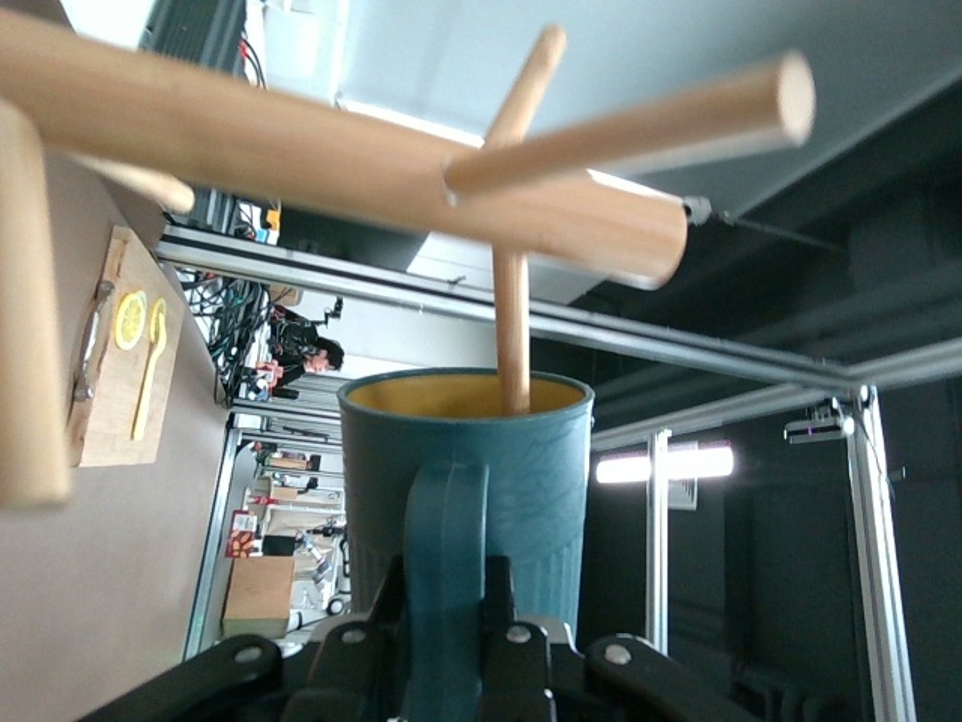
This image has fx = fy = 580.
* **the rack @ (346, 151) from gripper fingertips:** 0.12 m
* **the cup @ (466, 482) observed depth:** 0.14 m
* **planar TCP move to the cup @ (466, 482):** 0.01 m right; 0.04 m up
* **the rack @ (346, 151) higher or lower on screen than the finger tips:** higher
